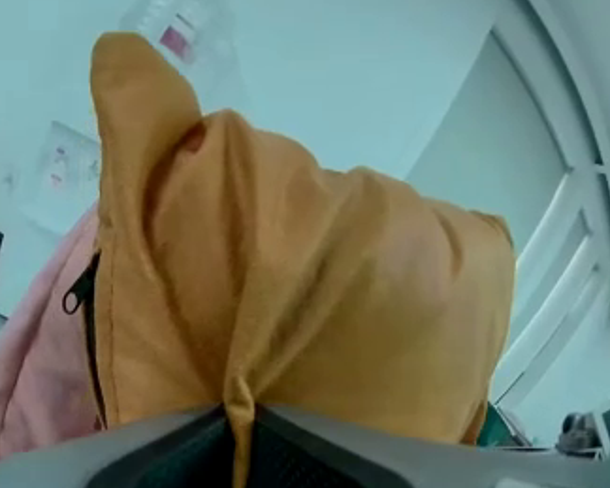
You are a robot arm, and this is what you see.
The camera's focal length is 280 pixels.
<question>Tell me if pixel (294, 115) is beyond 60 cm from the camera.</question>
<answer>Yes</answer>
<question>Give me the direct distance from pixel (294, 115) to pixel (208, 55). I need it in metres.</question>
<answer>Approximately 0.423 m.</answer>
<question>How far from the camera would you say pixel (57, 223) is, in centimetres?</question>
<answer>That's 65.5 cm.</answer>
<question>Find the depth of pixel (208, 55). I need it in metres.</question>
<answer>Roughly 0.872 m from the viewpoint.</answer>
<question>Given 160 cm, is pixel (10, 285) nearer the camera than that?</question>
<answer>Yes</answer>
